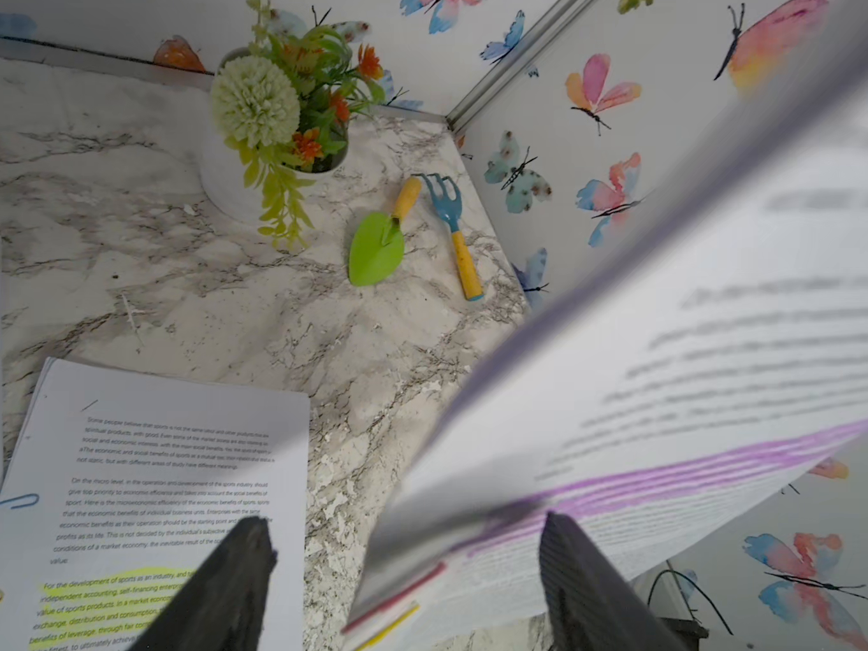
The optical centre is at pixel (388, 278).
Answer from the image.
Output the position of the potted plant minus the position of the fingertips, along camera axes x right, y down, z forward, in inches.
[-3.2, -7.8, 9.4]

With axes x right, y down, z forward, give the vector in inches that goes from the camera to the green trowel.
[-1.0, -1.6, 20.9]

